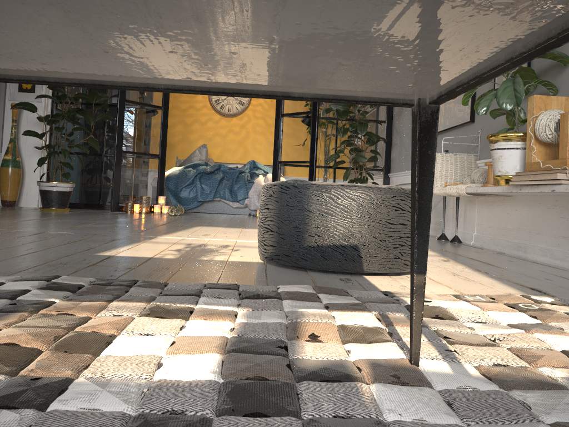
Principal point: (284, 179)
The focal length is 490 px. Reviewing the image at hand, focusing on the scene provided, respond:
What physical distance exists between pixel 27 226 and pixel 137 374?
112 inches

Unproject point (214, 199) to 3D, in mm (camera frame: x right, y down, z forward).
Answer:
(-880, 250, 6151)

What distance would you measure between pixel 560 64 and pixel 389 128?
329 centimetres

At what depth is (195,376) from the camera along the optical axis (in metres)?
0.71

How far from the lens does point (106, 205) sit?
5675mm

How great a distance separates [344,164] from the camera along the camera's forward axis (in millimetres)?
5840

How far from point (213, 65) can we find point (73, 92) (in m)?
5.63

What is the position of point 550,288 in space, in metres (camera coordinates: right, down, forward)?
(0.95, 0.39, 1.76)

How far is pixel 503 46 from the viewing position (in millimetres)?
518

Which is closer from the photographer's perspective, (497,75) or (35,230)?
(497,75)

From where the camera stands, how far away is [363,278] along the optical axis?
5.83 feet

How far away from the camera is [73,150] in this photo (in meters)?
5.68

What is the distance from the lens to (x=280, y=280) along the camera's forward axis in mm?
1656

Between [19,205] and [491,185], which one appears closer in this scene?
[491,185]

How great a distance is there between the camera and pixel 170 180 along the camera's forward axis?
617 centimetres

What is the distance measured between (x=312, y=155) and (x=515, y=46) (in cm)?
489

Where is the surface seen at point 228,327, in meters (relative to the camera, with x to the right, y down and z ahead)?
(-0.11, 0.29, 0.98)

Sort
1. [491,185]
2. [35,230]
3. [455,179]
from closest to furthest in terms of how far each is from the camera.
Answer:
[491,185]
[35,230]
[455,179]

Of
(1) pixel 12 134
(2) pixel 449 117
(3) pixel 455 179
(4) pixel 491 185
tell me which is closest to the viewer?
(4) pixel 491 185

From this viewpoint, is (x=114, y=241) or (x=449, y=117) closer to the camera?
(x=114, y=241)

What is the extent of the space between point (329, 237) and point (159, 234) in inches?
61.7

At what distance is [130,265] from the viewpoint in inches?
71.2

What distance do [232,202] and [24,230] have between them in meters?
3.41
